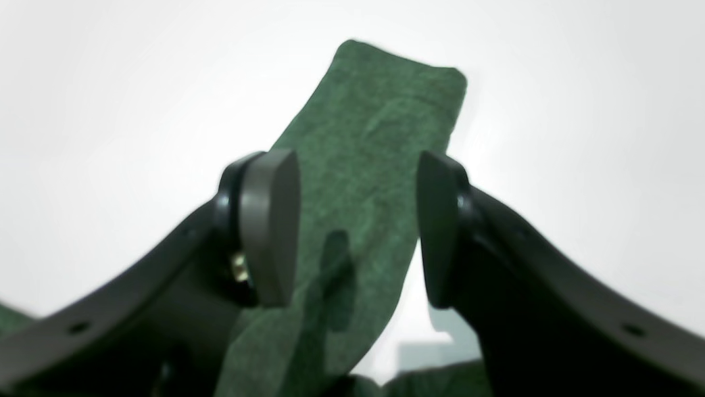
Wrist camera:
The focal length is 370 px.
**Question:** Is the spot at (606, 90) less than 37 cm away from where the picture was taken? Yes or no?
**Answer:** Yes

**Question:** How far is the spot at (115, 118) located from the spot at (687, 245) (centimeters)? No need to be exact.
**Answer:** 30 cm

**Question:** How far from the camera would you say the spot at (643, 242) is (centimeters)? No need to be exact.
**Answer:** 15 cm

